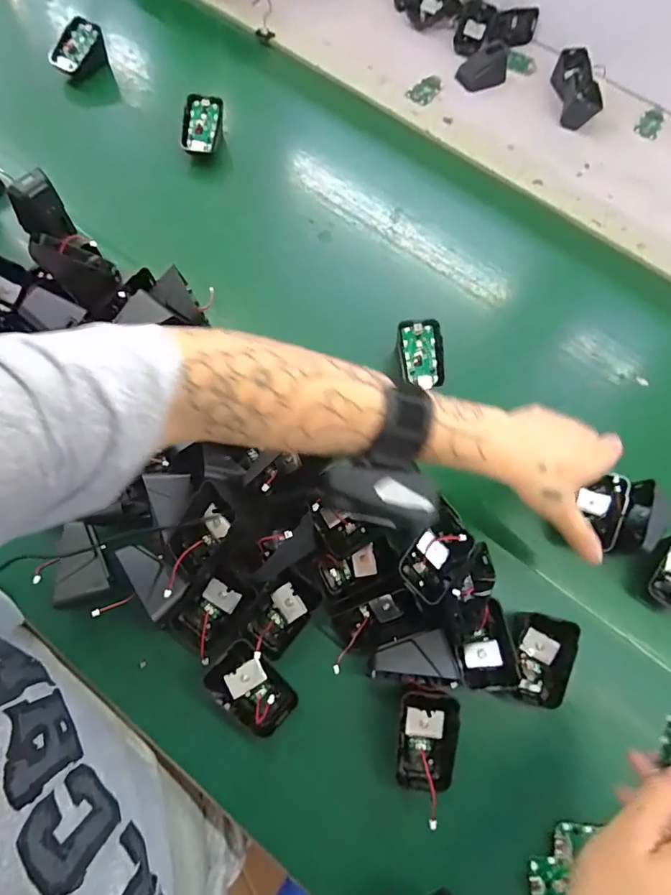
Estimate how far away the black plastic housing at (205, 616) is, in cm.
37.6
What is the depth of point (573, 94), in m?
0.64
